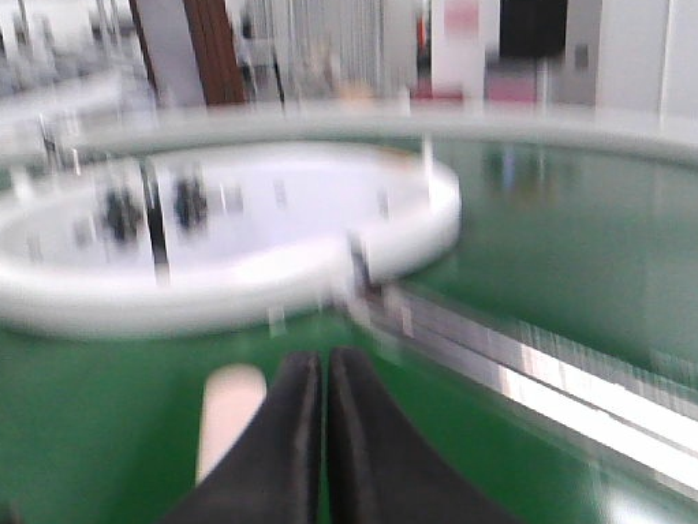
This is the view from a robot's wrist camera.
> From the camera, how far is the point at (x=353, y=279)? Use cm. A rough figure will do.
roughly 68 cm
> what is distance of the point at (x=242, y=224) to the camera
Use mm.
roughly 1139 mm
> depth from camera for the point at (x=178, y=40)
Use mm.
roughly 2027 mm
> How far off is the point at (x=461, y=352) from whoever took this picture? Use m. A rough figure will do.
roughly 0.56 m
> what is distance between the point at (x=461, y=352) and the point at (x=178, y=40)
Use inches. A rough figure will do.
roughly 69 in
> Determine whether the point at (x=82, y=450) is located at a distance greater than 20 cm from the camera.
yep
